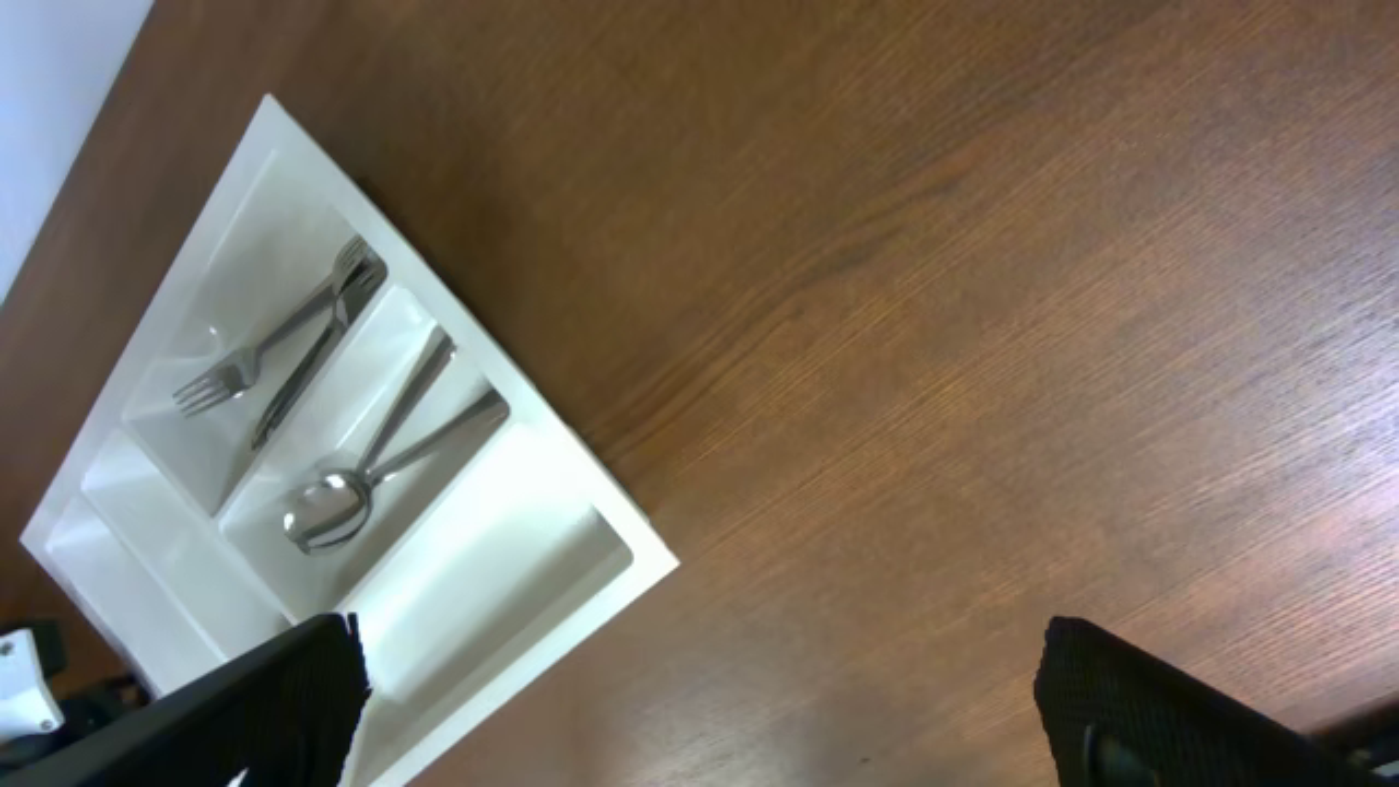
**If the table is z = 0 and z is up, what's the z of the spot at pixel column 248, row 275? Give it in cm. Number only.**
2.3

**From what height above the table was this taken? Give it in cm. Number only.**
36.7

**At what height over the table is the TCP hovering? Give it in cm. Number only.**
28.7

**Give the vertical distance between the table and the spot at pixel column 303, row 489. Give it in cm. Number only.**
2.4

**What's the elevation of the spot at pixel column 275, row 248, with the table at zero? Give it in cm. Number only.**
1.7

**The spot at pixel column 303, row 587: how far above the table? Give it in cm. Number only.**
3.5

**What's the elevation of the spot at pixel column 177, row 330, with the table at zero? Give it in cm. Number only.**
4.5

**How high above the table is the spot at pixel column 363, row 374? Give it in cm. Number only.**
1.8

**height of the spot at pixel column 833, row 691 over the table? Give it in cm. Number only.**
0.0

